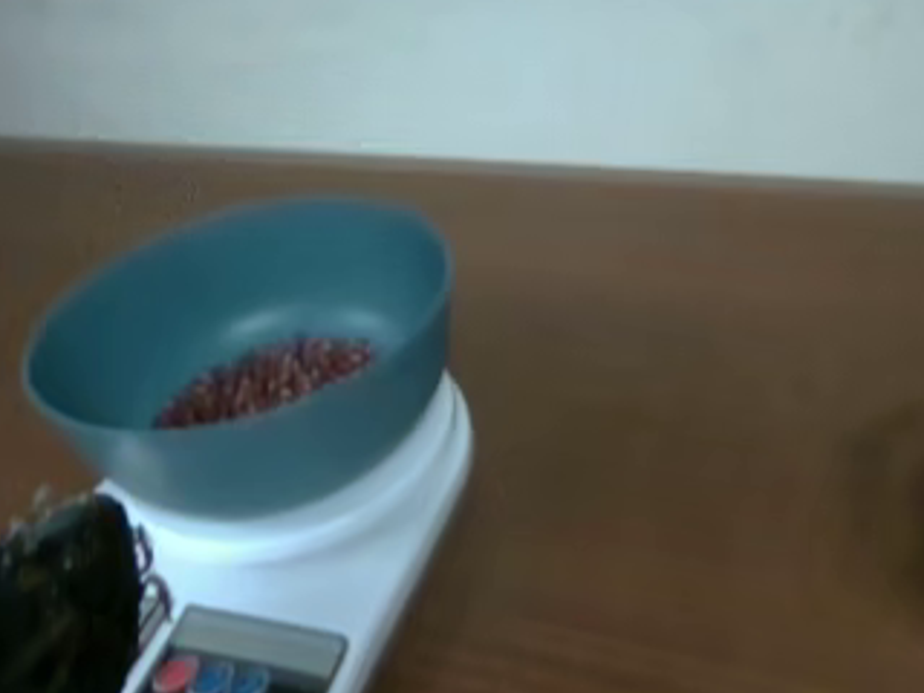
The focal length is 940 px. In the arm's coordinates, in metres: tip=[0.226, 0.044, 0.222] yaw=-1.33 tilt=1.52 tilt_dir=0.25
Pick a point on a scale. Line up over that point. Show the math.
Scale: at (290, 584)
Where the gripper would land: below the image
Error right in the image: about -0.131 m
Error up in the image: about 0.177 m
Image right, in the arm's axes = (cos(yaw), sin(yaw)) = (cos(-1.33), sin(-1.33)) = (0.238, -0.971)
Image up, in the arm's axes = (-sin(yaw), cos(yaw)) = (0.971, 0.238)
Move = error right * image right + error up * image up = -0.131 * (0.238, -0.971) + 0.177 * (0.971, 0.238) = (0.141, 0.169) m
Target = tip + move = (0.226, 0.044) + (0.141, 0.169) = (0.367, 0.213) m
Distance to move = sqrt(0.141^2 + 0.169^2) = 0.220 m
Lined up before the move (within 0.02 m)? 0.220 >= 0.02, so no
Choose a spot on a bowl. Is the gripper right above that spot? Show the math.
Bowl: at (284, 269)
Where the gripper would land: below the image
Error right in the image: about -0.165 m
Error up in the image: about 0.323 m
Image right, in the arm's axes = (cos(yaw), sin(yaw)) = (cos(-1.33), sin(-1.33)) = (0.238, -0.971)
Image up, in the arm's axes = (-sin(yaw), cos(yaw)) = (0.971, 0.238)
Move = error right * image right + error up * image up = -0.165 * (0.238, -0.971) + 0.323 * (0.971, 0.238) = (0.274, 0.237) m
Target = tip + move = (0.226, 0.044) + (0.274, 0.237) = (0.500, 0.281) m
Distance to move = sqrt(0.274^2 + 0.237^2) = 0.362 m
Lined up (within 0.02 m)? 0.362 >= 0.02, so no
